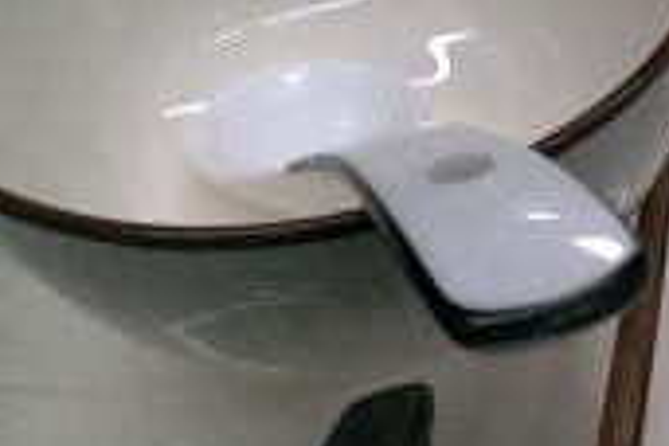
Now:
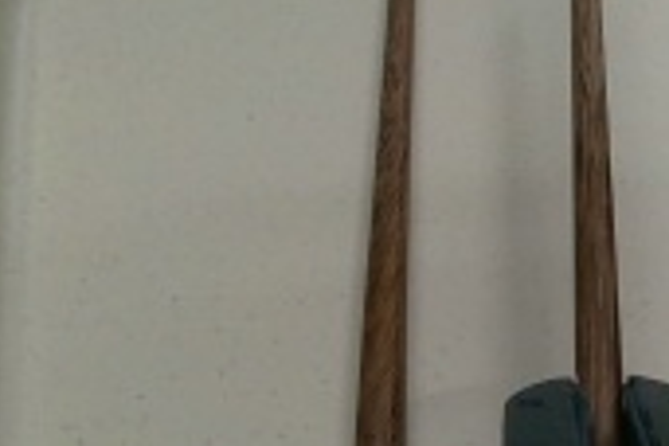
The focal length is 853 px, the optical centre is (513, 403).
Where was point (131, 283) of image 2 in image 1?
out of view
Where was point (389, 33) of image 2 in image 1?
out of view
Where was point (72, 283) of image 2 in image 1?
out of view
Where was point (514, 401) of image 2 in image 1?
on the gripper
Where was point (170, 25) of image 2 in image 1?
out of view
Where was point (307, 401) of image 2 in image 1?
out of view
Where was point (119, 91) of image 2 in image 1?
out of view
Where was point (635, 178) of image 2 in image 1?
out of view
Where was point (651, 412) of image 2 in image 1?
on the gripper
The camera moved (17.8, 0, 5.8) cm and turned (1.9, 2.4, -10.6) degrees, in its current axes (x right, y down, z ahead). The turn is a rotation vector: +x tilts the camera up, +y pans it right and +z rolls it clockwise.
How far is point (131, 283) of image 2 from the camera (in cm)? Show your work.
Match in image 1: out of view, so can't triangulate
Depth ≈ 12.7 cm
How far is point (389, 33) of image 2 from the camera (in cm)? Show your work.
Match in image 1: out of view, so can't triangulate
Depth ≈ 16.2 cm
